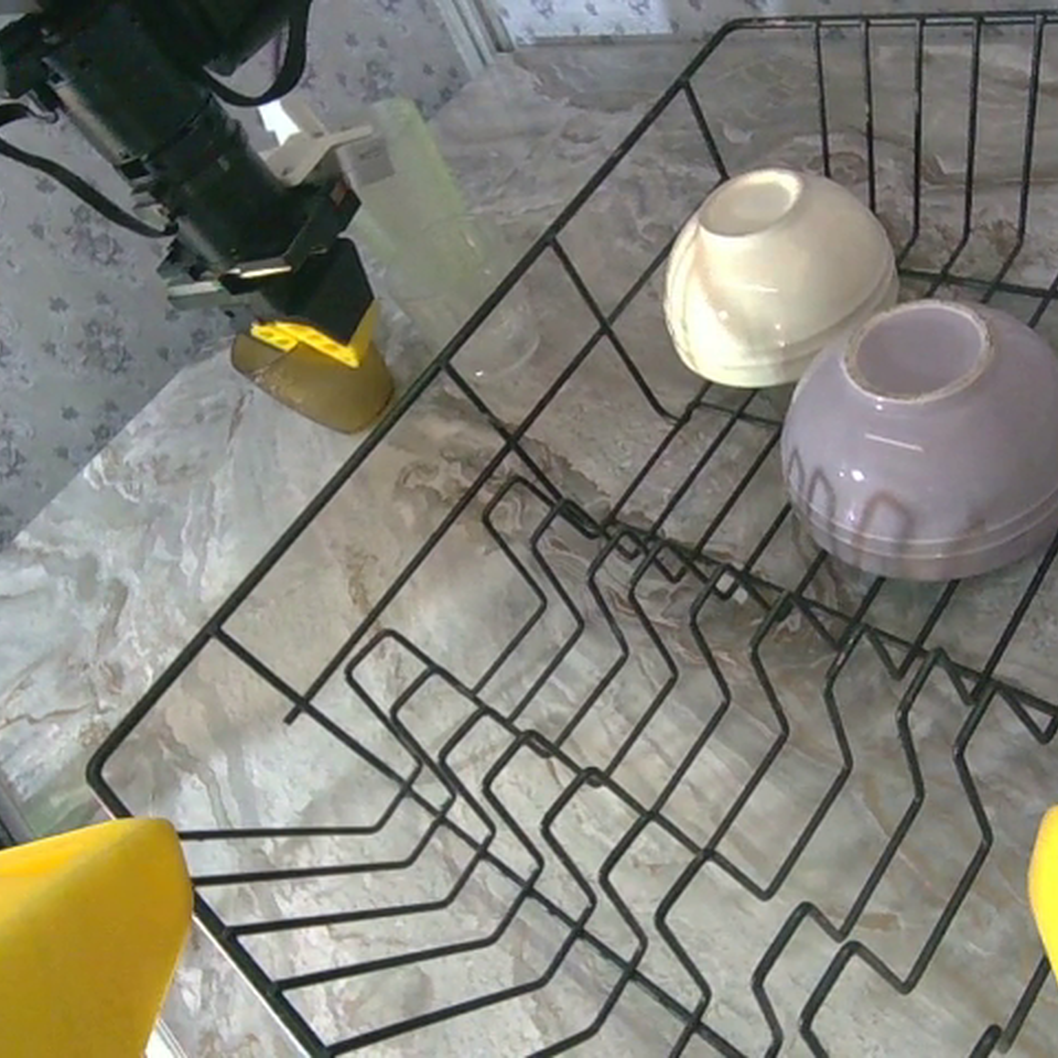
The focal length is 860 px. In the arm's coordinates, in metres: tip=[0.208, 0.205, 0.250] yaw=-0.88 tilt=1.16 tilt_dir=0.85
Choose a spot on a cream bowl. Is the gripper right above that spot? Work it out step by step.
Cream bowl: pixel (774, 276)
Where the gripper would land: below the image
Error right in the image ≈ 0.028 m
Error up in the image ≈ 0.292 m
Image right, in the arm's axes = (cos(yaw), sin(yaw)) = (cos(-0.88), sin(-0.88)) = (0.637, -0.771)
Image up, in the arm's axes = (-sin(yaw), cos(yaw)) = (0.771, 0.637)
Move = error right × image right + error up × image up = 0.028 × (0.637, -0.771) + 0.292 × (0.771, 0.637) = (0.243, 0.164) m
New position = tip + move = (0.208, 0.205) + (0.243, 0.164) = (0.451, 0.369) m
Length of the move = √(0.243² + 0.164²) = 0.293 m
Lined up (within 0.02 m)? 0.293 ≥ 0.02, so no
